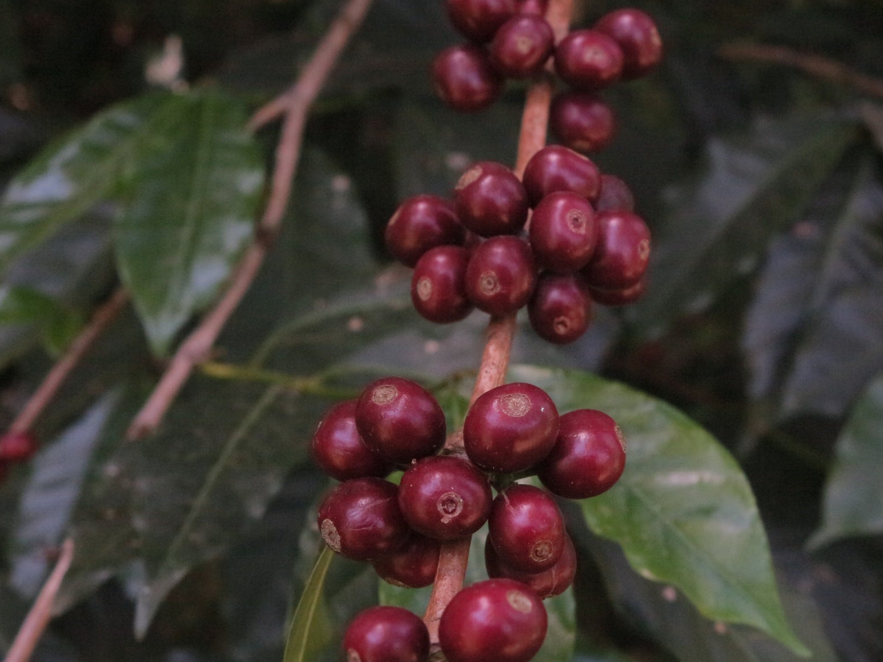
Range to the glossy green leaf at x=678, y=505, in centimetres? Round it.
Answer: 25 cm
